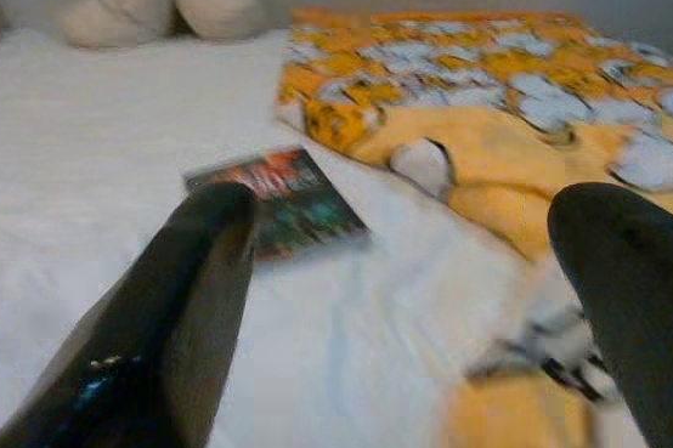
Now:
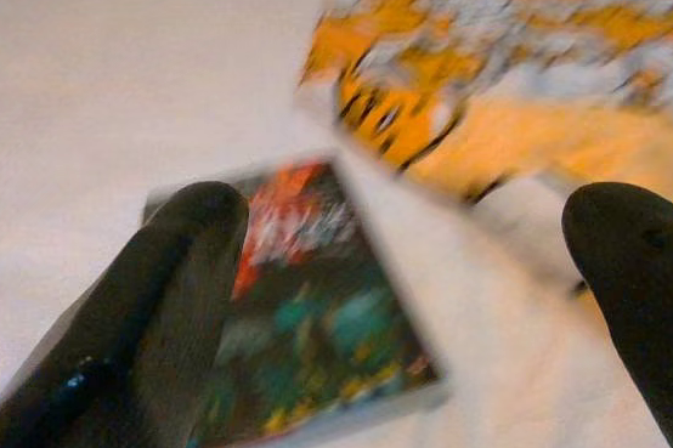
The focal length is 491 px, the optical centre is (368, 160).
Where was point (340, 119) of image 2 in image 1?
[306, 125]
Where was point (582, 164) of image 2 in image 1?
[451, 134]
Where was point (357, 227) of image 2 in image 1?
[322, 180]
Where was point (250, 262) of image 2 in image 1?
[259, 195]
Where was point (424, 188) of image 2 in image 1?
[362, 160]
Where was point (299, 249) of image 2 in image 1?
[287, 188]
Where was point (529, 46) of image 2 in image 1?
[440, 78]
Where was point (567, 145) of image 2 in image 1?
[445, 126]
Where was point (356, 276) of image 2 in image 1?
[322, 198]
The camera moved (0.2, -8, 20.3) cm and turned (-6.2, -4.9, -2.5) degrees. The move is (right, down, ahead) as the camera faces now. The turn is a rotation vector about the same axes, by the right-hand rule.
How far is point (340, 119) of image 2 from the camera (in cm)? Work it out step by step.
Same point in image 1: (306, 125)
Lens distortion: small
Corrected for the turn = (306, 125) rotated by (6.2, 4.9, 2.5) degrees = (351, 70)
Parallax in y = 70 - 119 = -49 px
Pixels from centre = 70 - 160 = -90 px
Depth = (focal length · move down - pixels from centre · move ahead) / parallax = (491 · (-8) - (-90) · 20.3) / (-49) = (-3928 - (-1827)) / (-49) = -2101 / (-49) = 42.9 cm
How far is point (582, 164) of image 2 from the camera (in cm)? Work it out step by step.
Same point in image 1: (451, 134)
Lens distortion: small
Corrected for the turn = (451, 134) rotated by (6.2, 4.9, 2.5) degrees = (498, 84)
Parallax in x = 498 - 582 = -84 px
Pixels from centre = 498 - 368 = 130 px
Depth = (focal length · move right - pixels from centre · move ahead) / parallax = (491 · 0.2 - 130 · 20.3) / (-84) = (98.2 - 2639) / (-84) = -2540.8 / (-84) = 30.2 cm
